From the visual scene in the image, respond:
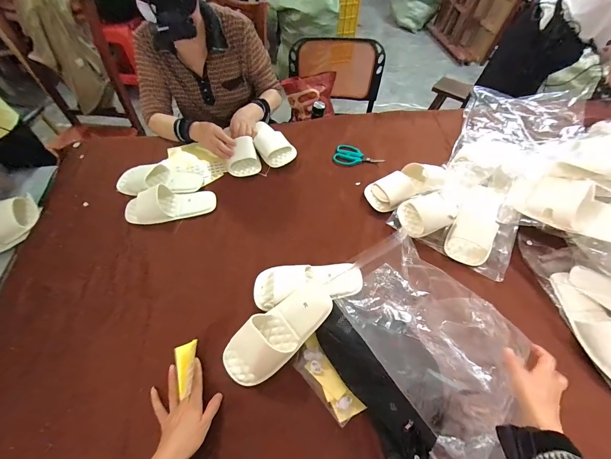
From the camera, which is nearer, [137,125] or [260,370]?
[260,370]

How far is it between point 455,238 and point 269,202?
492 mm

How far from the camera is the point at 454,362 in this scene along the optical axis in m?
0.513

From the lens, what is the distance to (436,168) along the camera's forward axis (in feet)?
2.436

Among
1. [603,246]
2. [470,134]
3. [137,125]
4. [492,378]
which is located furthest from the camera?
[137,125]

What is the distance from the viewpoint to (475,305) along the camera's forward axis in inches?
21.76

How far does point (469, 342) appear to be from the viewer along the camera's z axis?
0.550 metres

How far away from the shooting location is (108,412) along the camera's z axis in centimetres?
66.2

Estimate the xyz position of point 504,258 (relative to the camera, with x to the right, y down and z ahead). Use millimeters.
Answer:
(470, 68, 645)

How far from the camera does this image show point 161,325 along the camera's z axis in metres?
0.736

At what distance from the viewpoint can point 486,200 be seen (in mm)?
706

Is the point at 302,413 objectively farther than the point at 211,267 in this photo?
No

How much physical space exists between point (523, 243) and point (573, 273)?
0.355ft

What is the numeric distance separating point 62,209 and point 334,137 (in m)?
0.844

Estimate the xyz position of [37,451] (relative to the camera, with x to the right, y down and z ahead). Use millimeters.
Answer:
(-569, 471, 579)

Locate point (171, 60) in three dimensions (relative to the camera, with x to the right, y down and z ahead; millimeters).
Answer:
(-419, -529, 855)

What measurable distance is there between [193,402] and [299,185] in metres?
0.566

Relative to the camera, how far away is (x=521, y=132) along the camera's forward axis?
2.896 feet

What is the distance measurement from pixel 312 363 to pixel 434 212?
17.61 inches

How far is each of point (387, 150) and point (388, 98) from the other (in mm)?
1740

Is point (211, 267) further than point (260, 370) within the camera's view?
Yes

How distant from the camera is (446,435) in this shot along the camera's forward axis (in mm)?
460

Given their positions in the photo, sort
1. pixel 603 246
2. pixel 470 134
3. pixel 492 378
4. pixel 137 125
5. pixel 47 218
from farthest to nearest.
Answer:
pixel 137 125
pixel 470 134
pixel 47 218
pixel 603 246
pixel 492 378
